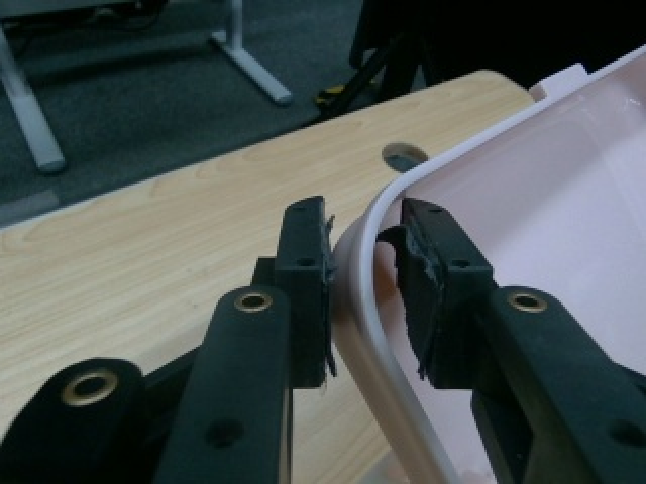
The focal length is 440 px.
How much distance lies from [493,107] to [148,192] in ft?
1.333

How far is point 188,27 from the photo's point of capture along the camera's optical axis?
1838 mm

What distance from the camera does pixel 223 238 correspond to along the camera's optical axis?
0.340 metres

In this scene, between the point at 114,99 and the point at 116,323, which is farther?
the point at 114,99

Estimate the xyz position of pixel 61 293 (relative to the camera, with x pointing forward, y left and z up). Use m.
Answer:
(0.292, 0.173, -0.034)

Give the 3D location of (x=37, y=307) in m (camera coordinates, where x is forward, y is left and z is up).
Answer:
(0.283, 0.184, -0.042)

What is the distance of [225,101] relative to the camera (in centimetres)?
153.8

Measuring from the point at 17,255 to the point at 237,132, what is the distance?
1204mm

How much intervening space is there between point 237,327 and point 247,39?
6.578ft

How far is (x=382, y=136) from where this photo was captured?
45.6 cm

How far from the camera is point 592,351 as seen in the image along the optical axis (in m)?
0.061

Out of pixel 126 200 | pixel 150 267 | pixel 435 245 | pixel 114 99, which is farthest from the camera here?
pixel 114 99

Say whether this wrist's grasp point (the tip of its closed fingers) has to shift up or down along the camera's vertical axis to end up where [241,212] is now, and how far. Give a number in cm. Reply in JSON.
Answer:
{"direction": "up", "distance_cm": 3.1}

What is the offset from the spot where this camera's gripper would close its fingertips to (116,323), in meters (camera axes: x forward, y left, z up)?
(0.170, 0.145, -0.045)

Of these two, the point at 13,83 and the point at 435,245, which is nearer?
the point at 435,245

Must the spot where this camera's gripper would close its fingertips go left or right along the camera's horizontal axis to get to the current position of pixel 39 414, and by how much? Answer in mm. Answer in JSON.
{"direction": "left", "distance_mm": 46}

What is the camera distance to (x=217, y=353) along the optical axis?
0.207ft

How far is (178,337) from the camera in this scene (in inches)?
11.16

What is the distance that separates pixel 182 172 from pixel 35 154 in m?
1.091

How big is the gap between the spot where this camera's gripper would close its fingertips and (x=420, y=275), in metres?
0.023

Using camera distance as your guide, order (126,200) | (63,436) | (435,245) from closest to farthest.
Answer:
(63,436) < (435,245) < (126,200)

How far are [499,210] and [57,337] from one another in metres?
0.265

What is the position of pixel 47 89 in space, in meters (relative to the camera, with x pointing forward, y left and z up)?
(1.449, 0.907, 0.502)

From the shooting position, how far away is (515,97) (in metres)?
0.548

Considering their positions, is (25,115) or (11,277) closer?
(11,277)

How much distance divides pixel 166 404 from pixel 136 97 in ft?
5.330

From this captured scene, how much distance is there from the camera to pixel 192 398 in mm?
55
